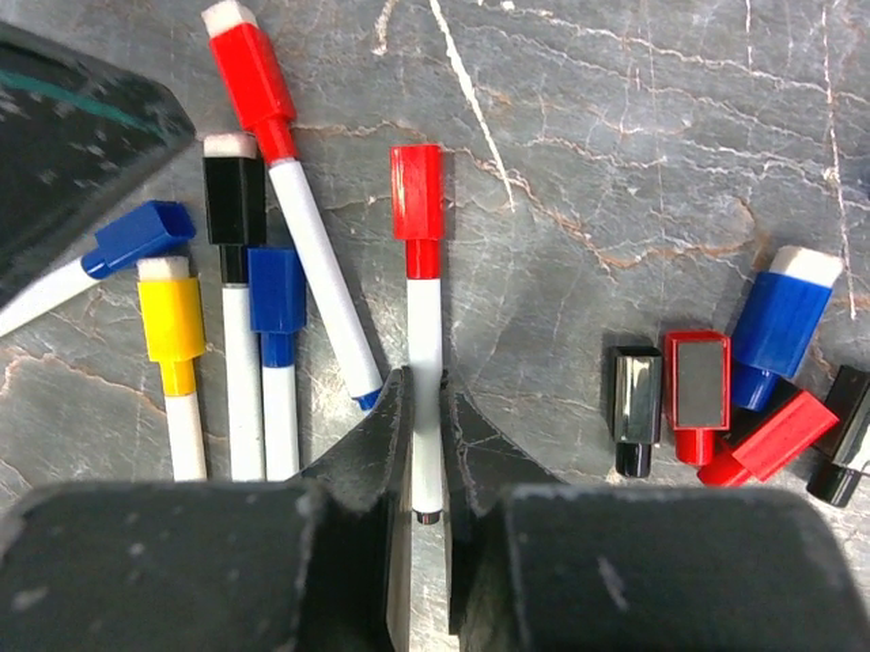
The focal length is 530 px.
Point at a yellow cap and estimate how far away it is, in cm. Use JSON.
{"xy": [167, 298], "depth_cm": 15.1}
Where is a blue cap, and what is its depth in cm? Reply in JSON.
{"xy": [155, 227], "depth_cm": 14.7}
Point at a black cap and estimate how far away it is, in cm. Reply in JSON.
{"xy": [832, 482], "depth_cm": 12.9}
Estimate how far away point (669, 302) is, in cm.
13.8
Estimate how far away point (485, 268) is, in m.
0.145
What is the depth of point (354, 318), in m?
0.147
